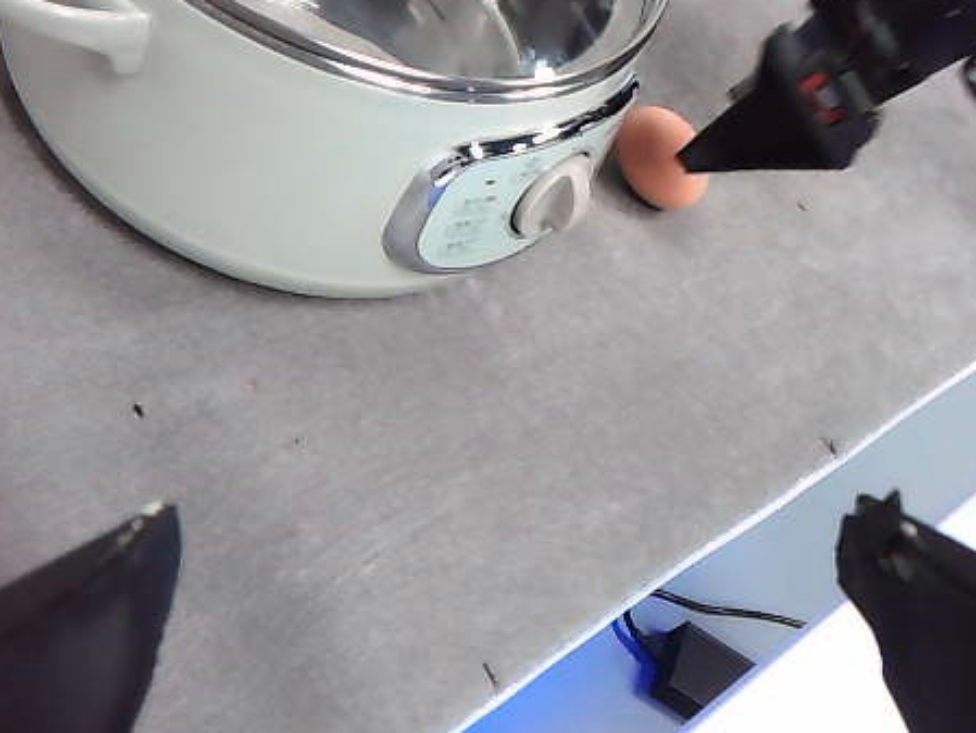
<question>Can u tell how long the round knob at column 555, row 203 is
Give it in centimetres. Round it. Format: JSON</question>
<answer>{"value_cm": 4}</answer>
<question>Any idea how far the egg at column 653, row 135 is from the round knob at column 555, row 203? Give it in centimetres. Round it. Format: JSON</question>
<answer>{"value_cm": 15}</answer>
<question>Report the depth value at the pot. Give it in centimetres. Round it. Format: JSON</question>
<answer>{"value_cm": 45}</answer>
